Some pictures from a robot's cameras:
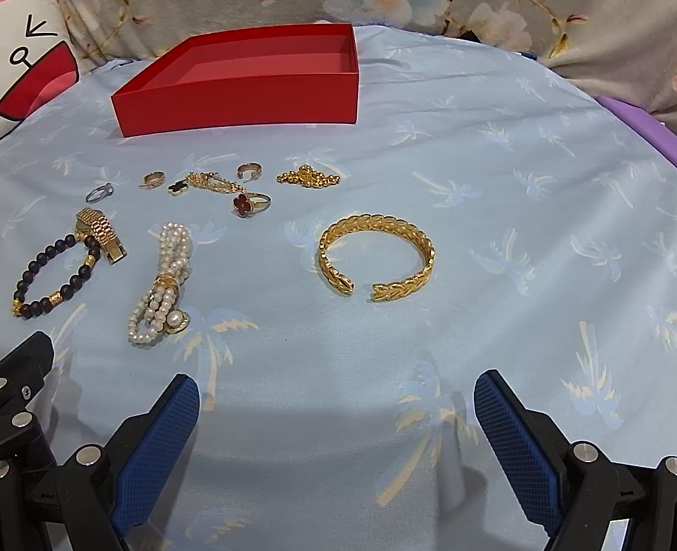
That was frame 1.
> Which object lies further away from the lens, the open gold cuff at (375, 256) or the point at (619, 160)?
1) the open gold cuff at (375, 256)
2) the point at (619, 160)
2) the point at (619, 160)
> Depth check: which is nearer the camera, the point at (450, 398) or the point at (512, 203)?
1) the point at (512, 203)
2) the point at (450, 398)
2) the point at (450, 398)
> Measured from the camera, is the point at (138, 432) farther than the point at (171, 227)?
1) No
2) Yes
1) No
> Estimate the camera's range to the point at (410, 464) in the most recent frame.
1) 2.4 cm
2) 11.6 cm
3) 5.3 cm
2) 11.6 cm
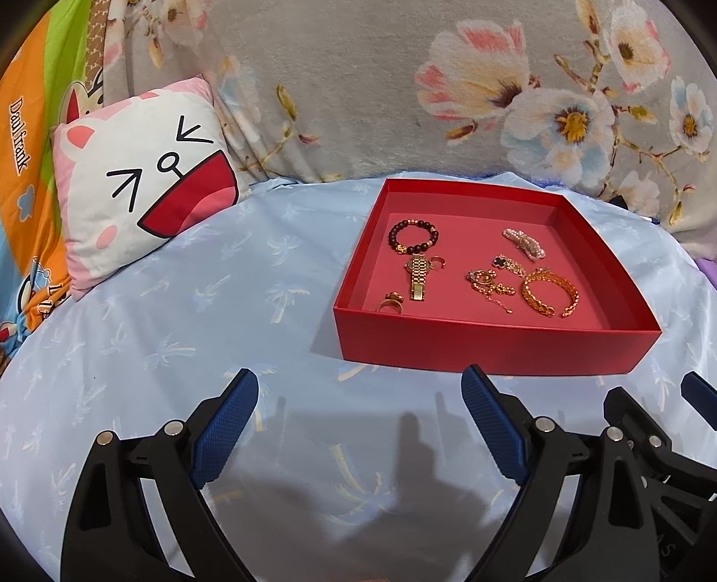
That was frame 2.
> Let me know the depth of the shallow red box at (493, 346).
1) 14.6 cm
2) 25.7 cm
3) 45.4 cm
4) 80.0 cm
1) 14.6 cm
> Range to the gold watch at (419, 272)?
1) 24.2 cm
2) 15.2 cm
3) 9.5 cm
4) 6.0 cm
1) 24.2 cm
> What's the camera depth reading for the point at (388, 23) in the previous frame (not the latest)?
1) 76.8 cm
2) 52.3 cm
2) 52.3 cm
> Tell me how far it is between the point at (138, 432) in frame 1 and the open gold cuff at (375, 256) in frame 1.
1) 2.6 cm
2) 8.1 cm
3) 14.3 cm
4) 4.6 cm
3) 14.3 cm
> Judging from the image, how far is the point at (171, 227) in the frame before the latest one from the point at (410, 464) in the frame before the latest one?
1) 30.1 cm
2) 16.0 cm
2) 16.0 cm
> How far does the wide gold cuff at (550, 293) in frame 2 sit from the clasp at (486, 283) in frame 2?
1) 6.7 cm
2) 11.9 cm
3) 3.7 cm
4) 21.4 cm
1) 6.7 cm
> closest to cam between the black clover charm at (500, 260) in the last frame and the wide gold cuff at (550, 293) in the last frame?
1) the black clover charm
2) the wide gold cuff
2) the wide gold cuff
